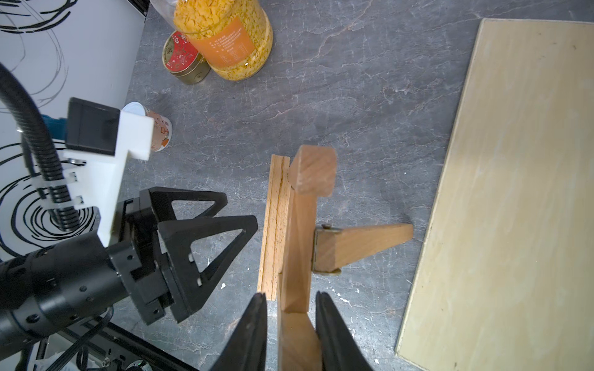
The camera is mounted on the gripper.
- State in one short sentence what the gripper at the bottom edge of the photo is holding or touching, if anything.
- It appears to have a long wooden piece between its fingers.
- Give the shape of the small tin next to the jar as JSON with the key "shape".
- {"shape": "cylinder"}
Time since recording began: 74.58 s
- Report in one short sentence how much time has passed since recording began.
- 74.58 s have passed since recording began.
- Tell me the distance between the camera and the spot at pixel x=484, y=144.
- The estimated depth of the spot at pixel x=484, y=144 from the camera is 27.4 centimetres.
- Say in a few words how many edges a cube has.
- Twelve edges.
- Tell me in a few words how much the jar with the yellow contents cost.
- Can't tell from the photo.
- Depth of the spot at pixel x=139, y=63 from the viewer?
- From the lens, the spot at pixel x=139, y=63 is about 50.7 centimetres away.
